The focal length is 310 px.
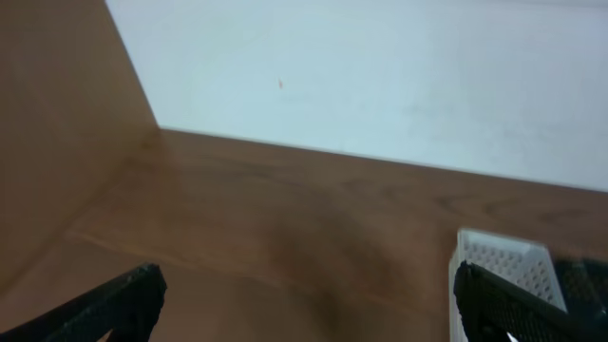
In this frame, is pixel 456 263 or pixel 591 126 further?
pixel 591 126

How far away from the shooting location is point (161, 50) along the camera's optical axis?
0.688 meters

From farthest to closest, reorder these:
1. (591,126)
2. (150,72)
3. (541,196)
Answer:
(150,72) > (541,196) > (591,126)

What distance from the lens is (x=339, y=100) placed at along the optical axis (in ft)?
2.195

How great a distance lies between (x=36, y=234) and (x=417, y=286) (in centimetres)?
68.2

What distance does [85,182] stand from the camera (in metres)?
0.639

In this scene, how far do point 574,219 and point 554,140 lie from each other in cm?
16.5

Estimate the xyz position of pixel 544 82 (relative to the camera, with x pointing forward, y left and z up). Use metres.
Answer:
(0.546, -0.426, 0.160)

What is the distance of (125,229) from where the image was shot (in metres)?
0.599

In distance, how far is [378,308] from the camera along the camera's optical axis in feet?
1.610

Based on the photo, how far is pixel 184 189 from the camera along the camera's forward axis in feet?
2.210

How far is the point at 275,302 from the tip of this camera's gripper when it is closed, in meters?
0.441

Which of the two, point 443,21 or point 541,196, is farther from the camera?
point 541,196

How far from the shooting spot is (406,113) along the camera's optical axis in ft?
2.143

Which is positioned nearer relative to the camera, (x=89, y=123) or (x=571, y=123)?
(x=571, y=123)

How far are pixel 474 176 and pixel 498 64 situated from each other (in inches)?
10.15

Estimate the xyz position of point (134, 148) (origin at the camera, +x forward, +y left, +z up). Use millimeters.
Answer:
(764, 429, 58)

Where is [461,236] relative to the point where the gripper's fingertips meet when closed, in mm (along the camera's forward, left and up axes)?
(390, -245, -68)

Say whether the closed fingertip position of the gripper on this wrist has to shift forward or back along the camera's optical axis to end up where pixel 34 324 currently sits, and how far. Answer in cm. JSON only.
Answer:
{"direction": "back", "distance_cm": 3.8}

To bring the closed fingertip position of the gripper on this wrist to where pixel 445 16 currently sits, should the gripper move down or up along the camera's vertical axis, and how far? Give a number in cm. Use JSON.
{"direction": "up", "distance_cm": 29.5}

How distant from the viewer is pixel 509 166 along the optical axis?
0.681 m

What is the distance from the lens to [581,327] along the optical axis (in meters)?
0.059

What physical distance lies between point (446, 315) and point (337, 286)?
0.174 metres

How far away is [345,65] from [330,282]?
1.349 ft

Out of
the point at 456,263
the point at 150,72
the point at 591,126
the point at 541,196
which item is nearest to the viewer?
the point at 456,263

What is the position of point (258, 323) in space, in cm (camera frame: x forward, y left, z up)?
(47.4, 7.4, -23.4)

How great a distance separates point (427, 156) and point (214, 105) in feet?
1.725
